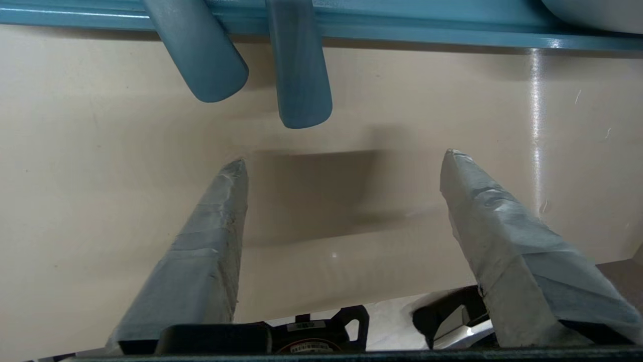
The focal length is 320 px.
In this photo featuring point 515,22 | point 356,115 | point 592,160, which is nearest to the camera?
point 515,22

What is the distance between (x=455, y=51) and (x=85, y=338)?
29.4cm

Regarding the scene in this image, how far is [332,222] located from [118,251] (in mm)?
130

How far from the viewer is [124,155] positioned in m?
0.17

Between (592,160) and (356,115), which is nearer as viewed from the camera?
(356,115)

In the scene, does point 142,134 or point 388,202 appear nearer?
point 142,134

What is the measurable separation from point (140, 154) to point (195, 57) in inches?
3.63

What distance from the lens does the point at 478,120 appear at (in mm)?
200

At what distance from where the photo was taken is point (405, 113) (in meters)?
0.19

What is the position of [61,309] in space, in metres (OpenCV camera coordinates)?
(-0.163, 0.080, 0.202)

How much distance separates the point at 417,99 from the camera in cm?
18.5

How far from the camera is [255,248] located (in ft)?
0.69

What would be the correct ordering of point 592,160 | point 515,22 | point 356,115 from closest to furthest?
point 515,22
point 356,115
point 592,160

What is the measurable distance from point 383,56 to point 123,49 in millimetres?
124

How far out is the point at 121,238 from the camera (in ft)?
0.62

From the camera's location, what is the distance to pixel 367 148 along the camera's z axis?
7.63 inches

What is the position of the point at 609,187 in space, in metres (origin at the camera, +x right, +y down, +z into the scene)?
(0.227, 0.004, 0.252)

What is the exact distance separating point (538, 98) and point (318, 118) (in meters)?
0.16

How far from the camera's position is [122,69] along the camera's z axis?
147mm

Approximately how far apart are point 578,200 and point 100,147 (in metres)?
0.33

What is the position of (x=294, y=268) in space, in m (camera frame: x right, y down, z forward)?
(-0.020, 0.060, 0.226)

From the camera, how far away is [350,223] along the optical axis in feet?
0.72

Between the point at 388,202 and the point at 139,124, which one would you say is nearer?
the point at 139,124
